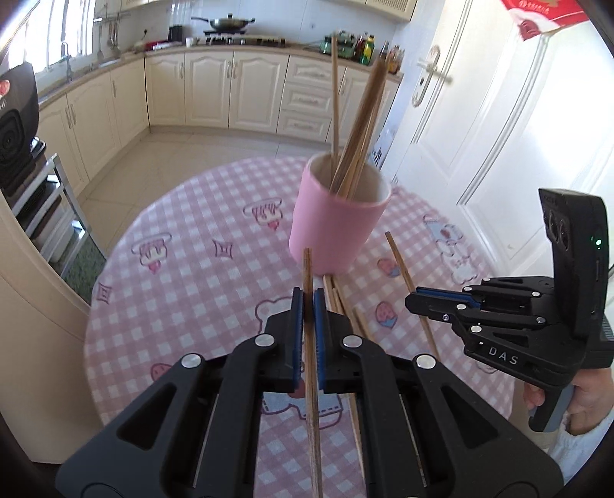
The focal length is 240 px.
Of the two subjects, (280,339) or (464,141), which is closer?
(280,339)

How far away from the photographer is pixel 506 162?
37.1cm

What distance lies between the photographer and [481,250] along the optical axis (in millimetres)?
441

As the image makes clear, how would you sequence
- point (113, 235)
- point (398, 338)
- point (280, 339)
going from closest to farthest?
1. point (280, 339)
2. point (398, 338)
3. point (113, 235)

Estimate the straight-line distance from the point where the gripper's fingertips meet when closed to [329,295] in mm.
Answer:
115

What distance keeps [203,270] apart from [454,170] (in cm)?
62.7

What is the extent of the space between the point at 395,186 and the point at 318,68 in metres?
1.426

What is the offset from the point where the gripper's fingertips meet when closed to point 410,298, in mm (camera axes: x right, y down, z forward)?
(80, 14, 40)

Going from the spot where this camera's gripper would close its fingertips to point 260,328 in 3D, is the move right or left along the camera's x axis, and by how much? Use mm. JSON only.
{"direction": "left", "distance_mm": 45}

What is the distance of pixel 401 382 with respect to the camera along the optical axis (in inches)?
2.47

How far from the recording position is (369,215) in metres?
0.191

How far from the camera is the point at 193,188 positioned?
12.12 inches

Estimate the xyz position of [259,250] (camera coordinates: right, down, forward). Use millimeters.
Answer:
(-55, 16, 263)

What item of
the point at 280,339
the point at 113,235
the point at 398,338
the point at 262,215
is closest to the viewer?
the point at 280,339

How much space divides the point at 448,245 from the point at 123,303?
1.471ft

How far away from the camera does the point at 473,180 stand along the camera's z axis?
0.468 metres

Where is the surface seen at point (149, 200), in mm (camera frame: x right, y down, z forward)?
(-938, -212, 1160)

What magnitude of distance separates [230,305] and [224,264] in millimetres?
49

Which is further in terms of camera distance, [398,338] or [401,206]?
[401,206]

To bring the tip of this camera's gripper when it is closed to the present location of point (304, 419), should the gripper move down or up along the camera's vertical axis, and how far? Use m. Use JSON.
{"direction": "down", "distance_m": 0.121}

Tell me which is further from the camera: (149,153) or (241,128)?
(241,128)

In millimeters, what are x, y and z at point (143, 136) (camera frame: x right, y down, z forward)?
(-1457, -875, 1581)

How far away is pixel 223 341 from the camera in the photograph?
0.622 feet

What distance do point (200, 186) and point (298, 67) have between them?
1.515m

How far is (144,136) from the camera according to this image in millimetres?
1589

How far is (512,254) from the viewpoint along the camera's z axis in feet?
1.178

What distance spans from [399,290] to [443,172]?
0.490 metres
